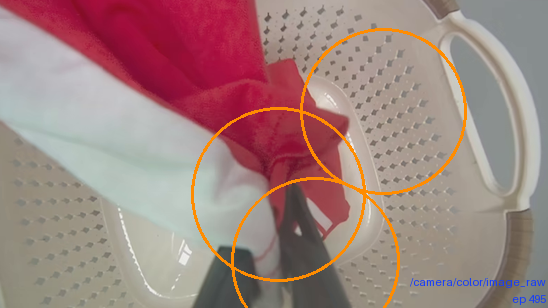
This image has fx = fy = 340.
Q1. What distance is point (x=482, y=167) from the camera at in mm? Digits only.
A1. 231

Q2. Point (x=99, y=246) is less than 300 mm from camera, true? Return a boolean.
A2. True

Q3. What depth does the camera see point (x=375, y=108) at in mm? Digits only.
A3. 332

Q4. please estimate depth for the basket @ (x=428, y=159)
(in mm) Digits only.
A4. 285

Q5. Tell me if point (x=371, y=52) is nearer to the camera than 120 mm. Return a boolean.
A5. False

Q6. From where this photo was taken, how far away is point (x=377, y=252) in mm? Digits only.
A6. 327

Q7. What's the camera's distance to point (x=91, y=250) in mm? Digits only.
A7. 246

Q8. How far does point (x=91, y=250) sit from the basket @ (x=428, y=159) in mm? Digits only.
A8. 270

